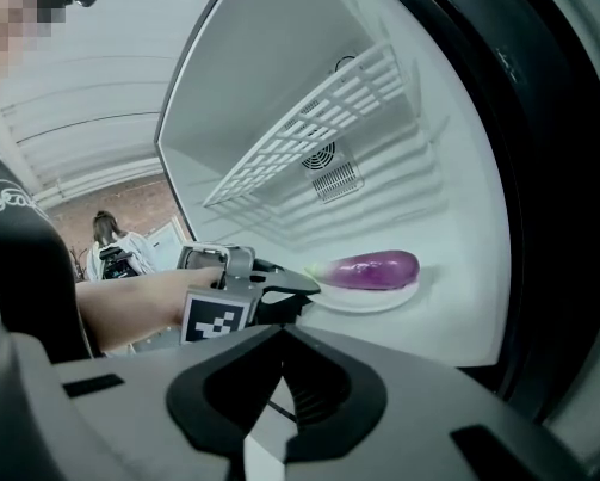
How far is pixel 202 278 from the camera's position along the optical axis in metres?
0.163

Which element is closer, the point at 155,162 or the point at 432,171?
the point at 432,171

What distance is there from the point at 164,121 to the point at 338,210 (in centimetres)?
36.7

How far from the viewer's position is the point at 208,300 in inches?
5.04

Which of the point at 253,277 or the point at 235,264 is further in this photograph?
the point at 253,277

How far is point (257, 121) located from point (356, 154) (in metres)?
0.225

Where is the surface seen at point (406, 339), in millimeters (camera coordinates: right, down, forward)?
(108, 99, 156)

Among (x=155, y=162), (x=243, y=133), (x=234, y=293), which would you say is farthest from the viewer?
(x=155, y=162)

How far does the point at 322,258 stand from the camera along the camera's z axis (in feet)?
1.363

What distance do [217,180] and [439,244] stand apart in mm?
434

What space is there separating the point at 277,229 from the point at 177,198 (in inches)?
9.31

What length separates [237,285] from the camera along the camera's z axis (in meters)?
0.162

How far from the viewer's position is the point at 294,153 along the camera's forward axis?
0.272 meters

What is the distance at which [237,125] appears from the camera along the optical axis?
13.07 inches

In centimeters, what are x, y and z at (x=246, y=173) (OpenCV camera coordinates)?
(-8.2, -10.3, 26.0)

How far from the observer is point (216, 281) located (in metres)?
0.169

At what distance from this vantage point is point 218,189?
268mm

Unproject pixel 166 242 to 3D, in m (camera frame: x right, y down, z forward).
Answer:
(-1.386, 0.026, 1.595)

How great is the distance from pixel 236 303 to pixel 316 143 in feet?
0.847

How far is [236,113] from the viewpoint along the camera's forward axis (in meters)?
0.296

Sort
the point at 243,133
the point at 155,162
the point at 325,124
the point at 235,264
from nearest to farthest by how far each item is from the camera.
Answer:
the point at 235,264 → the point at 325,124 → the point at 243,133 → the point at 155,162

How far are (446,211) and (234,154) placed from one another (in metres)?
0.439
